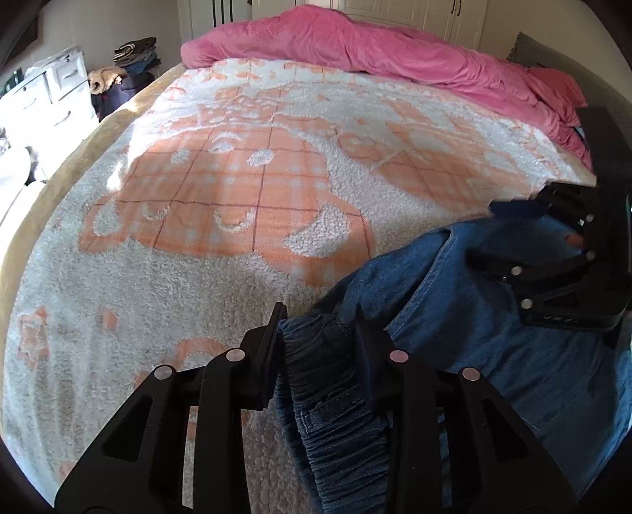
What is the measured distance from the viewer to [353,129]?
0.845 feet

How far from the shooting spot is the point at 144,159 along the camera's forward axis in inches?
8.11

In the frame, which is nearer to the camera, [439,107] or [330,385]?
[330,385]

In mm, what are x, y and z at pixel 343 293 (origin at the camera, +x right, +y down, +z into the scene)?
(14, 21, 122)

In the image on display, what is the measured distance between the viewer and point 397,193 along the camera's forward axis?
0.196m

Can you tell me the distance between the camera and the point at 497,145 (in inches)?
11.87

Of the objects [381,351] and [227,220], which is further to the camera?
[227,220]

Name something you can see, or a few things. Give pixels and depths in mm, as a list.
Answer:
- gathered elastic waistband [332, 380]: 97 mm
- pink duvet [395, 55]: 438 mm

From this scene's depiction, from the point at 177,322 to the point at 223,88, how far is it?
40.4 cm

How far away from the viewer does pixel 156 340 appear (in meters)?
0.113

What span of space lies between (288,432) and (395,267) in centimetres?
9.9

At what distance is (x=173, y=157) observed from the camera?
0.209m

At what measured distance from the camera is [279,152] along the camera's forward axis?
0.217m

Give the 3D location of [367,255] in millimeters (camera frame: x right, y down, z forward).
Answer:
(34, 2, 156)

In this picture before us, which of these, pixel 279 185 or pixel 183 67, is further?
pixel 183 67

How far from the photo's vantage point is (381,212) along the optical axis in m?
0.181

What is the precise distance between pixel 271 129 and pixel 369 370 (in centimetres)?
25.4

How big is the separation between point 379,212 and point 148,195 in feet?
0.647
